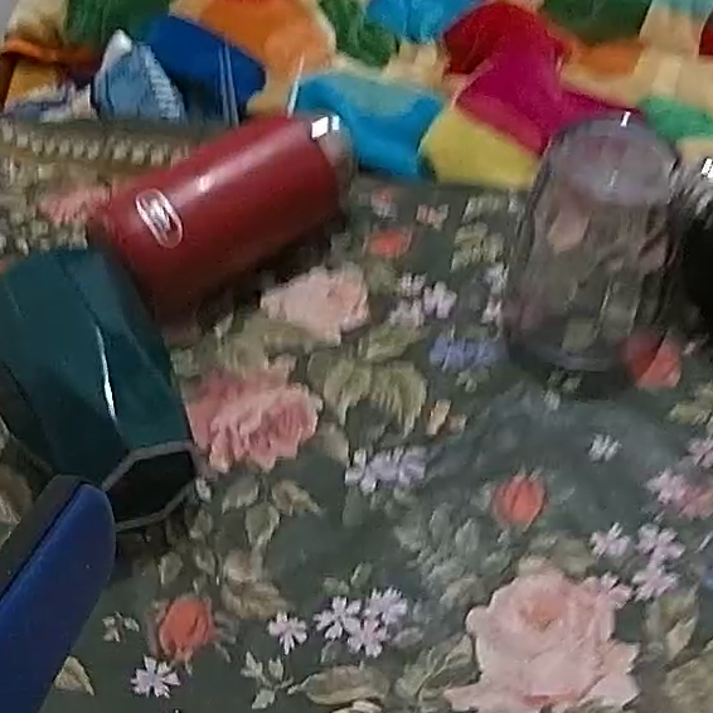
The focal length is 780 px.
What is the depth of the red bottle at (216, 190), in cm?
34.1
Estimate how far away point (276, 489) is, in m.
0.269
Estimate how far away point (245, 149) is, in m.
0.333
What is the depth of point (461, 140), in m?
0.576
